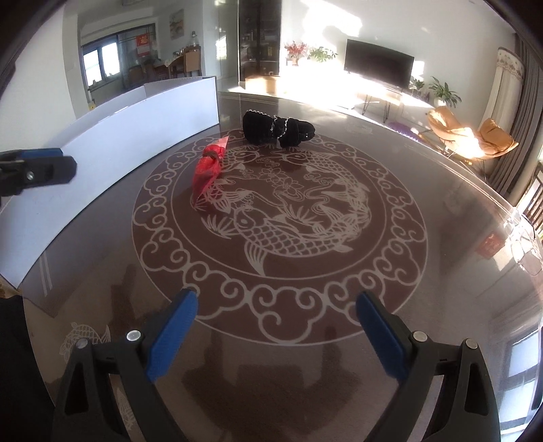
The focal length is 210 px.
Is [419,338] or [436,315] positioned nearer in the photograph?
[419,338]

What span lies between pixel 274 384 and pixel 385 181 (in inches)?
10.46

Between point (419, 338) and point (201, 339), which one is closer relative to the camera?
point (419, 338)

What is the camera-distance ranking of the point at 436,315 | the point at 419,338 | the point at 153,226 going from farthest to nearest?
the point at 153,226 > the point at 436,315 > the point at 419,338

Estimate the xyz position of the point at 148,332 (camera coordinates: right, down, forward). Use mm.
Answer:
(-53, 42, 69)

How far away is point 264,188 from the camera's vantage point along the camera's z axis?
228 mm

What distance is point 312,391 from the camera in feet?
0.341

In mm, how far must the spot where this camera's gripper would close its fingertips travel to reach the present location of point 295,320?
30

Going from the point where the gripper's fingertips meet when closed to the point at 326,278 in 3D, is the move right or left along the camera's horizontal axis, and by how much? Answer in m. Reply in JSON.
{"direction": "right", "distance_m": 0.040}

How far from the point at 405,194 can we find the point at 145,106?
387 mm

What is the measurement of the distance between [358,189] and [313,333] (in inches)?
6.96

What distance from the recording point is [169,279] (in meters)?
0.153

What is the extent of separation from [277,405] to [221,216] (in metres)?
0.169

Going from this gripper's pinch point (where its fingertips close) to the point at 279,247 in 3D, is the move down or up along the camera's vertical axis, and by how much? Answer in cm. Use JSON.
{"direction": "up", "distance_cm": 2.4}

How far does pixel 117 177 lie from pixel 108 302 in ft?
0.661

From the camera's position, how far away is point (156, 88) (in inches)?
14.65

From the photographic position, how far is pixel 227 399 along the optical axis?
9.9cm

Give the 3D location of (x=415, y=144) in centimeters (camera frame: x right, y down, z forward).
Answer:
(31.8, -19.8, 36.1)

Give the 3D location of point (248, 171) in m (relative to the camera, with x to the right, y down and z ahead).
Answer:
(-0.032, -0.076, 0.249)

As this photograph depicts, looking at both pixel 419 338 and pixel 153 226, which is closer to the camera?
pixel 419 338

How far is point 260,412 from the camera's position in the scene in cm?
9.4

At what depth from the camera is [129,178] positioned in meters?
0.247

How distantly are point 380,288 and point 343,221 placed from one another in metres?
0.076

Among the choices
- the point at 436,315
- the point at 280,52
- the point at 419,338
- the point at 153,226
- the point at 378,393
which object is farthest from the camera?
the point at 280,52

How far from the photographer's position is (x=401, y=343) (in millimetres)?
63

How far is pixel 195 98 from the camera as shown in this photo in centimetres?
28.6

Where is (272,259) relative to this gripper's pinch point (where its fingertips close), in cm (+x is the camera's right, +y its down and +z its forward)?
(-0.2, -1.5, 4.0)
